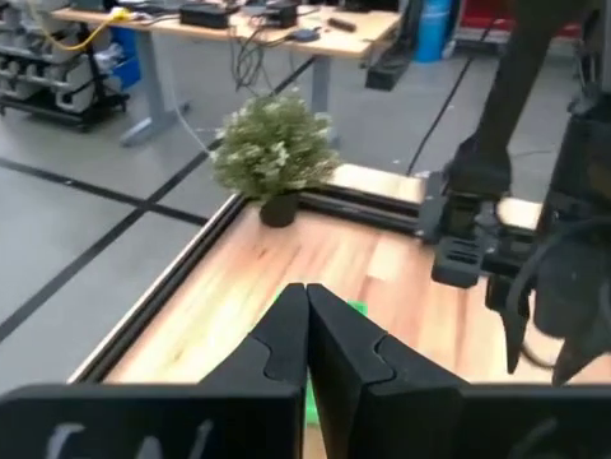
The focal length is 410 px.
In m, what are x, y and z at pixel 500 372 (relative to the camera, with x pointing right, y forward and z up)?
(0.239, 0.526, -0.177)

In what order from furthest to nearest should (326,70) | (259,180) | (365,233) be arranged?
(326,70), (365,233), (259,180)

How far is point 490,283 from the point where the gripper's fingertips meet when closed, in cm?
27.1

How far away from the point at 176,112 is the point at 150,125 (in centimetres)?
25.6

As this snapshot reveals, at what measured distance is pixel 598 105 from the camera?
0.251 metres

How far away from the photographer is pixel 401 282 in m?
0.637

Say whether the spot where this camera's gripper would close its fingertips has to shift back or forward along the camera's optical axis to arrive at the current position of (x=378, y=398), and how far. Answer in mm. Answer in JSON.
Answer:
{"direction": "back", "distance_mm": 53}

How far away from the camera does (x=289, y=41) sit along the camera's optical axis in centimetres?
182.8

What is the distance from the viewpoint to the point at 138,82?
3.484 metres

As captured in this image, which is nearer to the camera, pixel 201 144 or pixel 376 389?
pixel 376 389

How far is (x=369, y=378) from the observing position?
6.1 cm

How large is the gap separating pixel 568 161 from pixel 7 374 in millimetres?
1736

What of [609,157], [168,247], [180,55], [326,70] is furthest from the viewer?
[180,55]

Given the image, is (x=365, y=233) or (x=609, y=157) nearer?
(x=609, y=157)

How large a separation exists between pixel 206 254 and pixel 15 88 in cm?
308.9

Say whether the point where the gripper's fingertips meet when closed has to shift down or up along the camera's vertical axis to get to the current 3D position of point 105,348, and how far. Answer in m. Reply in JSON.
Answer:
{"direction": "down", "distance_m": 0.131}

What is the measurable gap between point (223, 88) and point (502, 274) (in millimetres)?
3440

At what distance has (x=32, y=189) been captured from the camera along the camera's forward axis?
7.361 feet

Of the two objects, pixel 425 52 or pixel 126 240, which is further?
pixel 425 52

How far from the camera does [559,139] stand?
9.737ft

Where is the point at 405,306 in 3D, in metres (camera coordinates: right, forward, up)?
(0.141, 0.601, -0.110)

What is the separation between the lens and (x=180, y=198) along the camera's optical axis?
2231 millimetres

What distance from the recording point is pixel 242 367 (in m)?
0.062

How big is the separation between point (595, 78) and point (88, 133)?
3109 mm

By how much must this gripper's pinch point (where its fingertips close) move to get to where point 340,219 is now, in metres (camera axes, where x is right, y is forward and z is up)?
(0.060, 0.638, 0.037)

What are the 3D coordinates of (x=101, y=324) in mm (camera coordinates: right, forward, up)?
(-809, 1556, -375)

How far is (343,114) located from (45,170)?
2.082m
